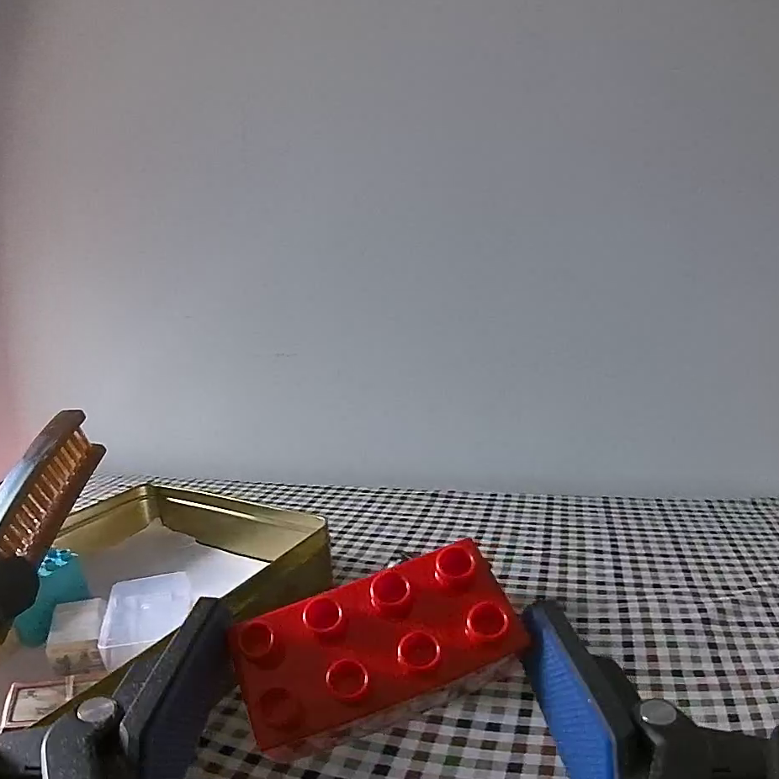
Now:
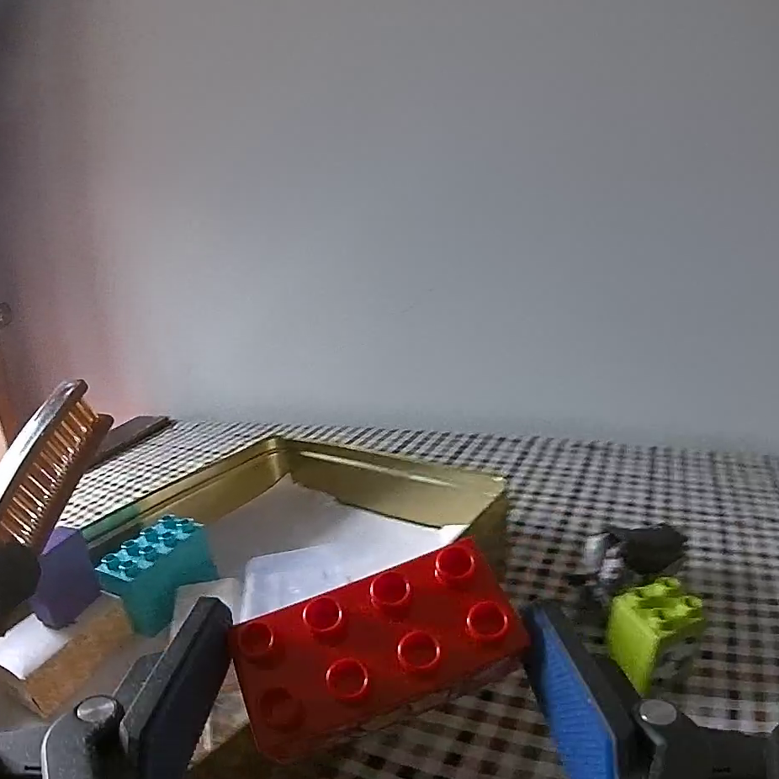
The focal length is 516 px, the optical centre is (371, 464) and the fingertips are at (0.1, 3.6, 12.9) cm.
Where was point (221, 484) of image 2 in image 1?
[101, 523]
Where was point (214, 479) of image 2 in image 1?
[94, 518]
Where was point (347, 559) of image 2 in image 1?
[197, 584]
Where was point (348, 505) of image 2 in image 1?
[206, 545]
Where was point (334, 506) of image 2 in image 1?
[195, 545]
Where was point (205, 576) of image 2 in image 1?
[78, 596]
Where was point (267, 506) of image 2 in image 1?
[139, 543]
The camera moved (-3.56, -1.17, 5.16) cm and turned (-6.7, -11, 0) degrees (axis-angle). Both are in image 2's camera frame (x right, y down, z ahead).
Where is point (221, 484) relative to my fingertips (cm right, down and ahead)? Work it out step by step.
In image 1: (101, 523)
Lens distortion: too large to triangulate
Estimated depth ≈ 34.4 cm
Right of the camera ≈ -10.3 cm
Down from the camera ≈ 1.4 cm
Offset = (right, down, depth) - fingertips = (-10.3, 1.4, 34.4) - (0.1, 3.6, 12.9) = (-10.4, -2.2, 21.5) cm
Between the fingers? no
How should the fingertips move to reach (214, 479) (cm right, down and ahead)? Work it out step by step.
In image 1: (94, 518)
Lens distortion: too large to triangulate
Estimated depth ≈ 33.9 cm
Right of the camera ≈ -10.7 cm
Down from the camera ≈ 1.0 cm
Offset = (right, down, depth) - fingertips = (-10.7, 1.0, 33.9) - (0.1, 3.6, 12.9) = (-10.8, -2.6, 21.0) cm
Between the fingers? no
